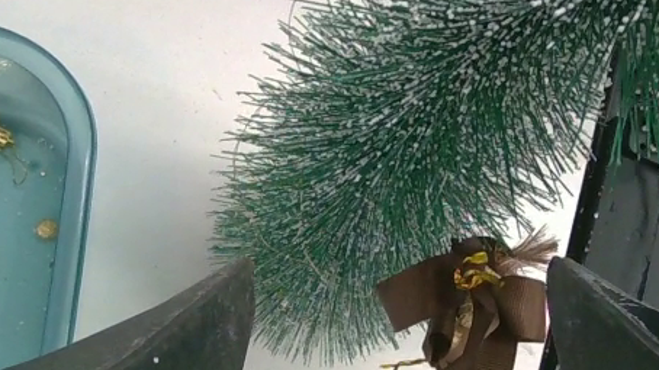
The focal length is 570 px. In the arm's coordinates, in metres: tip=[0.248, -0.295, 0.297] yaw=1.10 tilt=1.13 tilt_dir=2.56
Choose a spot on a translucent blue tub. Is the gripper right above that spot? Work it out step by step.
Translucent blue tub: pixel (13, 206)
Spot straight below the gripper: (317, 317)
Error right in the image: about -0.211 m
Error up in the image: about 0.072 m
Image right, in the arm's axes = (cos(yaw), sin(yaw)) = (cos(1.10), sin(1.10)) = (0.454, 0.891)
Image up, in the arm's axes = (-sin(yaw), cos(yaw)) = (-0.891, 0.454)
Move = error right * image right + error up * image up = -0.211 * (0.454, 0.891) + 0.072 * (-0.891, 0.454) = (-0.160, -0.155) m
Goal = tip + move = (0.248, -0.295) + (-0.160, -0.155) = (0.088, -0.450) m
Length of the move = sqrt((-0.160)^2 + (-0.155)^2) = 0.223 m
Lined up (within 0.02 m)? 0.223 >= 0.02, so no
